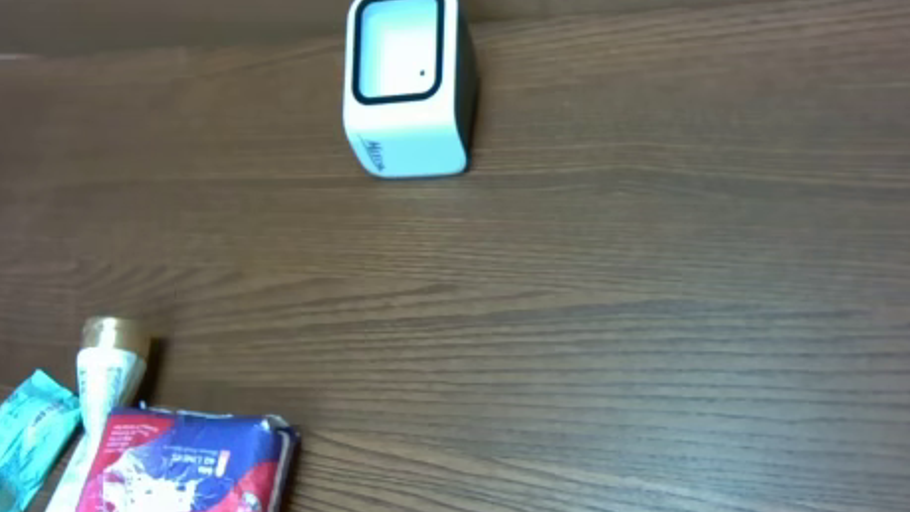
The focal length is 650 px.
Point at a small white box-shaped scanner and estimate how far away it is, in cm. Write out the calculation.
Pixel: (409, 92)
Opposite edges: (345, 80), (476, 80)
Size in pixels = 476 - 345 = 131 px
True size ≈ 10.0 cm
Distance = focal length * true size / size in pixels = 650 * 10.0 / 131 = 49.6 cm
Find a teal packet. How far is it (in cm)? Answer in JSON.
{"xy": [18, 441], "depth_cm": 49.7}
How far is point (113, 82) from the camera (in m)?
0.68
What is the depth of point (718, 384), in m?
0.40
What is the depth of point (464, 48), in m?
0.49
